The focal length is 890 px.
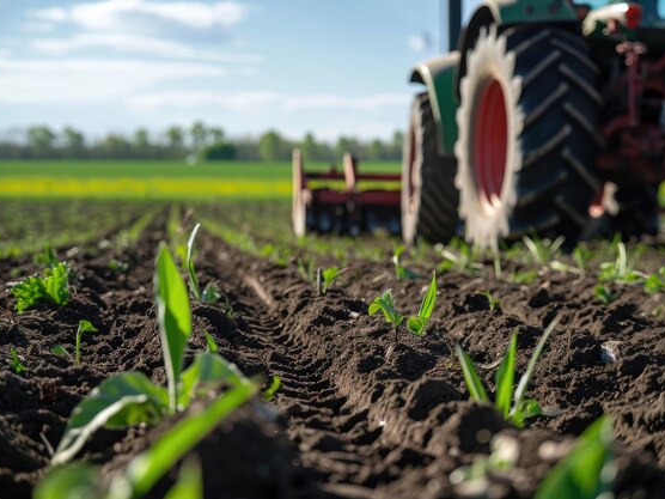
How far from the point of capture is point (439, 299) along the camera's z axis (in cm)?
410

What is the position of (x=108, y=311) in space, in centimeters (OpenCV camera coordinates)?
(-99, 27, 392)

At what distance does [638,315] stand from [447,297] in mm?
834

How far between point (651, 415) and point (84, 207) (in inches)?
747

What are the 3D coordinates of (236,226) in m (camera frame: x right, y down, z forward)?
(-1.38, -0.33, 12.78)

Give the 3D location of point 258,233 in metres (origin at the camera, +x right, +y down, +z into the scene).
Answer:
(-0.88, -0.19, 10.58)

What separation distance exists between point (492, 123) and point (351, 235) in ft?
10.3

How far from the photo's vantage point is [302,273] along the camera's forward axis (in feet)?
15.7

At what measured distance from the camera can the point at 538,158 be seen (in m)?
5.32

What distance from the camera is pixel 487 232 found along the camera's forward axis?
6.14 meters

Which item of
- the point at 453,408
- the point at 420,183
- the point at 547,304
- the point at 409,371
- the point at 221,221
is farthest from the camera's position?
the point at 221,221

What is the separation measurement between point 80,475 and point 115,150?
2974 inches

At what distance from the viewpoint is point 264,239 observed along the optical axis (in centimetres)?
904

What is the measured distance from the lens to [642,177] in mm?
5730

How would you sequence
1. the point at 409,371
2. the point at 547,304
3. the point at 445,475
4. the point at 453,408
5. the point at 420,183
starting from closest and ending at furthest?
the point at 445,475 → the point at 453,408 → the point at 409,371 → the point at 547,304 → the point at 420,183

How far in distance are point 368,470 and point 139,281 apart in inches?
150

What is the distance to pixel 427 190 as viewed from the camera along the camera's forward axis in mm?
7777

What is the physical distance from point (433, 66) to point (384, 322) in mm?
4535

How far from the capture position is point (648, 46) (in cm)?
587

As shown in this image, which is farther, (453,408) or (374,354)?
(374,354)

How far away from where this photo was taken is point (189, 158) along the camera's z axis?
71.7m

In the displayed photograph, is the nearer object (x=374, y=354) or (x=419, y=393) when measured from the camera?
(x=419, y=393)

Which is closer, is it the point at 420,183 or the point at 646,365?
the point at 646,365
